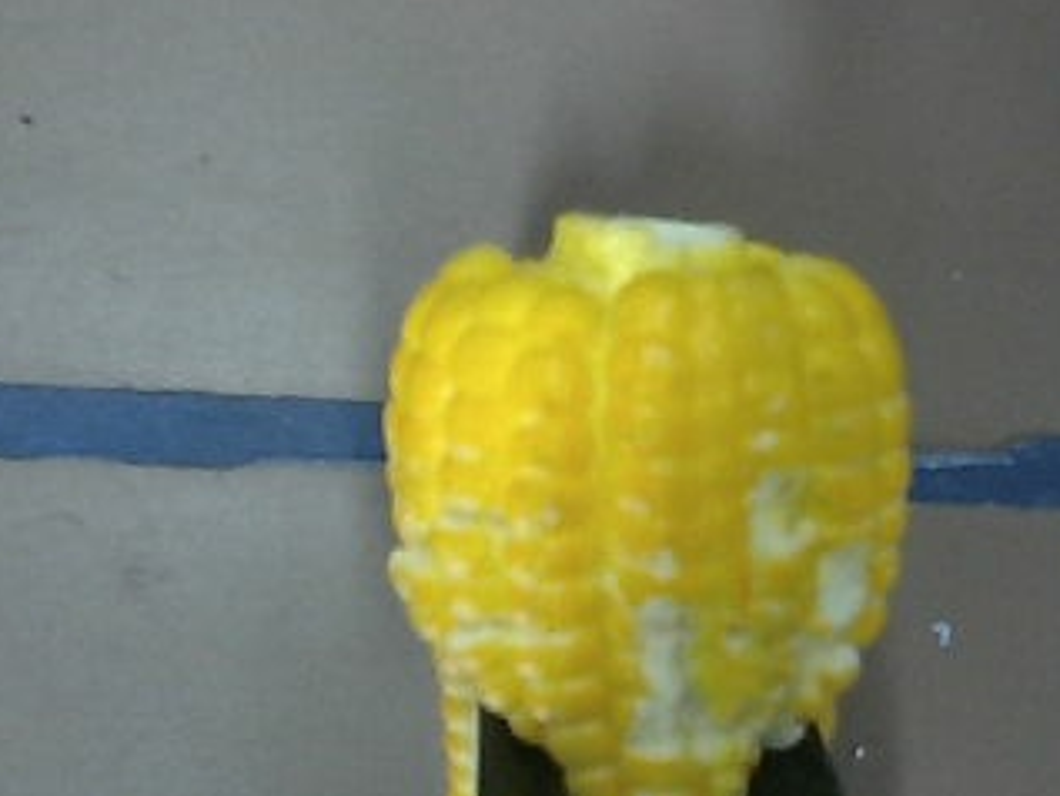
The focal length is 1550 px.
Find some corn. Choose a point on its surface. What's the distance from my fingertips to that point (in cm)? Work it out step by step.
Where the fingertips would meet: pixel (641, 793), depth ≈ 16.0 cm
Corn: pixel (650, 466), depth ≈ 13.1 cm
Ahead = object depth − fingertip depth = 13.1 − 16.0 = -2.9 cm
Right of the fingertips ≈ -0.2 cm
Down from the fingertips ≈ -3.8 cm
Straight-line distance = √(ahead² + right² + down²) = √((-2.9)² + (-0.2)² + (-3.8)²) = 4.8 cm
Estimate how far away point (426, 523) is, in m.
0.141
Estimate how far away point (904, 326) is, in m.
0.204
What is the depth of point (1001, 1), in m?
0.200
